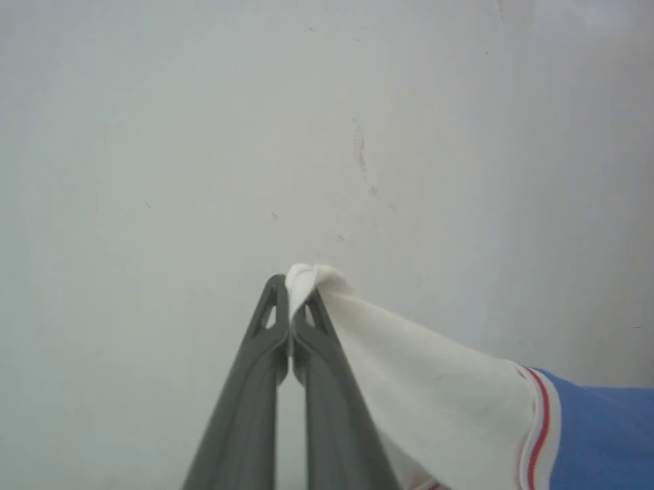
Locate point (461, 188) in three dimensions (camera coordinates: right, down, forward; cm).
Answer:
(25.4, -10.6, 65.2)

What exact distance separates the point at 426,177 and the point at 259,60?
0.348 metres

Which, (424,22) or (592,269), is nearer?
(424,22)

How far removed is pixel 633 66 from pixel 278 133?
2.616 ft

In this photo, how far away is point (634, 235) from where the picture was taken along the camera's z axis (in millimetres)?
807

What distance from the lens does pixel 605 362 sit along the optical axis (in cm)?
82.7

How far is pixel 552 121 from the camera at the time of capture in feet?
2.295

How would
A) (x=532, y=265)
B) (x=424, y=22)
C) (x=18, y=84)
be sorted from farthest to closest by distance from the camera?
(x=532, y=265)
(x=424, y=22)
(x=18, y=84)

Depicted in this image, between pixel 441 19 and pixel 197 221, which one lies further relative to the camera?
pixel 441 19

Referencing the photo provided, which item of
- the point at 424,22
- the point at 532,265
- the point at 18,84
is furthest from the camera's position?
the point at 532,265

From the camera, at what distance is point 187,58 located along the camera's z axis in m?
0.497

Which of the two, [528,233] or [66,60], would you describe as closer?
[66,60]

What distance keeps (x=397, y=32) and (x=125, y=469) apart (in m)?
0.877

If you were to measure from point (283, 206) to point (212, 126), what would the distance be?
16.6 cm

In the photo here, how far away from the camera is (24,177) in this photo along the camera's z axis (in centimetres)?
43.5

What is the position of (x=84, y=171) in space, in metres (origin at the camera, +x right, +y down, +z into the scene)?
(-0.353, -0.108, 0.460)

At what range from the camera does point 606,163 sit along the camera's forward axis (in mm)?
753

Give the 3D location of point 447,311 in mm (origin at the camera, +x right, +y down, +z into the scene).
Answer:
(236, 132, 666)

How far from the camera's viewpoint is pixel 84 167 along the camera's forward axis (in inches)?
18.08

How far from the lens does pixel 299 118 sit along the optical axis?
21.79 inches

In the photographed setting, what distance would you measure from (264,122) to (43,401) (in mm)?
556

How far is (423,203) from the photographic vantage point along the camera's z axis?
630 mm

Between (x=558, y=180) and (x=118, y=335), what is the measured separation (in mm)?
880
